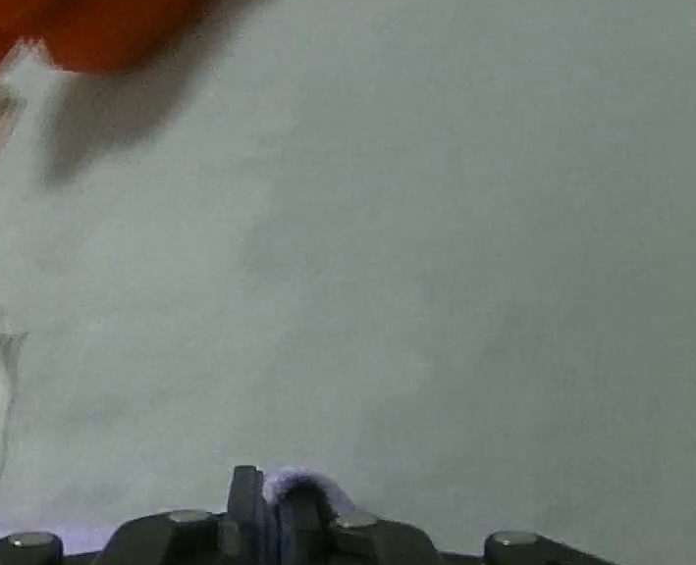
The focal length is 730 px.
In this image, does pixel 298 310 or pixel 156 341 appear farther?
pixel 156 341

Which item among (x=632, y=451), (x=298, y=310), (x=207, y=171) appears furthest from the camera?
(x=207, y=171)

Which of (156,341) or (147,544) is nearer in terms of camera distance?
(147,544)

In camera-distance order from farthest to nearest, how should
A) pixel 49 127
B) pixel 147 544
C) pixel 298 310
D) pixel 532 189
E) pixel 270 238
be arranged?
pixel 49 127 > pixel 270 238 > pixel 298 310 > pixel 532 189 > pixel 147 544

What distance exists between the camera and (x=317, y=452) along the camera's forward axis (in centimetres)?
19.5

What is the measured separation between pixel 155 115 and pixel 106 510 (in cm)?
23.6

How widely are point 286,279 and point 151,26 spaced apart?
0.265m

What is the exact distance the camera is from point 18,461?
0.324 meters

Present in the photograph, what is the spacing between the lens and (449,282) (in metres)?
0.191

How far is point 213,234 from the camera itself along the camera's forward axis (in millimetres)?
290

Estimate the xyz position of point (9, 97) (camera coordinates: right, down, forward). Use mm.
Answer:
(-401, -227, 793)

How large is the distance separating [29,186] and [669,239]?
497 millimetres

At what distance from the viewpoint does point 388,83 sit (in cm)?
25.4

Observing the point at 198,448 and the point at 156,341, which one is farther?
the point at 156,341

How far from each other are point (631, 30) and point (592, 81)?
1.9 centimetres

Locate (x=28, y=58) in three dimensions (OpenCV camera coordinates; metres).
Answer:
(-0.396, -0.289, 0.834)

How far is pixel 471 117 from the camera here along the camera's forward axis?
214 millimetres

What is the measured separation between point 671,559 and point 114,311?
0.266 m

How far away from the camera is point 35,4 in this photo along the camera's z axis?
377 millimetres

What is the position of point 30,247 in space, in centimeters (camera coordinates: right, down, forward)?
(-21.1, -2.5, 45.9)

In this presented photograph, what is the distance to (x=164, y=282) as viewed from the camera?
300 mm

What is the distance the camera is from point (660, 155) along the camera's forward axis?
0.161 m

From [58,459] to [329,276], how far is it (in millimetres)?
160
